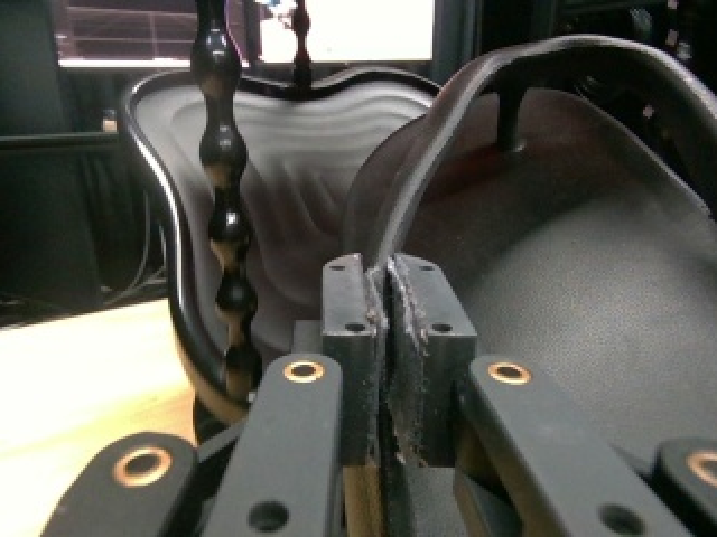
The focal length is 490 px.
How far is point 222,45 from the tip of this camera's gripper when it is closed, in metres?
0.104

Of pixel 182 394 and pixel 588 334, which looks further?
pixel 182 394

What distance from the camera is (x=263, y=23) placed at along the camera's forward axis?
1.548 m

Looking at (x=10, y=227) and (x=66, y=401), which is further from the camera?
(x=10, y=227)

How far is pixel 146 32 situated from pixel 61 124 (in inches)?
14.42

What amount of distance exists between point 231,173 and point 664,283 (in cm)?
16.5

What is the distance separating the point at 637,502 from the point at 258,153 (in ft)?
0.991

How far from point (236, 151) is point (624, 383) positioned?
0.147 m

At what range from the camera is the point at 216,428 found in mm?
316

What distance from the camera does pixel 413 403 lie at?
0.081 meters

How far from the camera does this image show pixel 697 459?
2.32 inches

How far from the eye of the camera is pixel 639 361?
167mm

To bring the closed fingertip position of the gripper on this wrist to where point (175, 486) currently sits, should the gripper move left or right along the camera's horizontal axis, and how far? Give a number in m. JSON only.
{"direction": "left", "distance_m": 0.023}

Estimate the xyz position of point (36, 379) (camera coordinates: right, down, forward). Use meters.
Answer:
(-0.263, 0.091, 0.380)

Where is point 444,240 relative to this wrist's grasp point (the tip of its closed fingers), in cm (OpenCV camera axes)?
(3.0, -1.8, 7.5)

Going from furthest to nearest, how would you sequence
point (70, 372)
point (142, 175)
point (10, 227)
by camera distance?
point (10, 227) → point (70, 372) → point (142, 175)

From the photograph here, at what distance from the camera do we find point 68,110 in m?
1.306

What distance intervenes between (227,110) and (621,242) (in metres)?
0.159

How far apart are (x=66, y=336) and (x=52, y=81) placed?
1.156 meters

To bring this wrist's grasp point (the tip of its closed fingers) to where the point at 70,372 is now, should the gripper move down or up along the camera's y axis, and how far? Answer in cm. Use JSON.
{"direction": "down", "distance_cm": 7.9}

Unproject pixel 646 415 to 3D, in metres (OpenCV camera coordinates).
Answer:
(0.084, 0.043, 0.147)

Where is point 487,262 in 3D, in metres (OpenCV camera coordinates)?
(0.048, -0.002, 0.186)

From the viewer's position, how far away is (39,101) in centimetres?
130.9

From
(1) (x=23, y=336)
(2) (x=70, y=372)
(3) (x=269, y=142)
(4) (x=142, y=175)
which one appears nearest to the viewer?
(4) (x=142, y=175)

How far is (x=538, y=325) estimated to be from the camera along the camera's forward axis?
17.2 cm

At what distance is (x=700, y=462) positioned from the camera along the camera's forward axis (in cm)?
5.9

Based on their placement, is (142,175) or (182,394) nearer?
(142,175)
